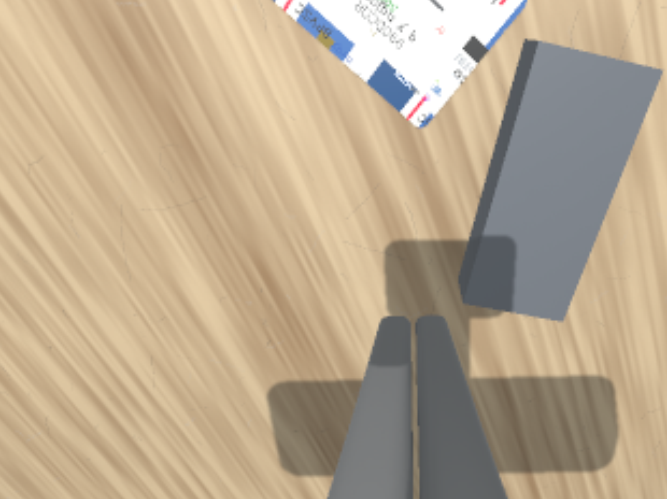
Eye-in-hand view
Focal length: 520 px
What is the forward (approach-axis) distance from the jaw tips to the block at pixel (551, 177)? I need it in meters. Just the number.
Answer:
0.073
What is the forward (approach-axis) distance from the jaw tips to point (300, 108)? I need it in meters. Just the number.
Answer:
0.095
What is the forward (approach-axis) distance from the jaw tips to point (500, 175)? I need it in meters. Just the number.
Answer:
0.073
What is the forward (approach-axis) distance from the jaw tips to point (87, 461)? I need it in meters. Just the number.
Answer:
0.097
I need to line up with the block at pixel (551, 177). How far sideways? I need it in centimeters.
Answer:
right: 4.7
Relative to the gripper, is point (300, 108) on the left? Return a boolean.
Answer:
True
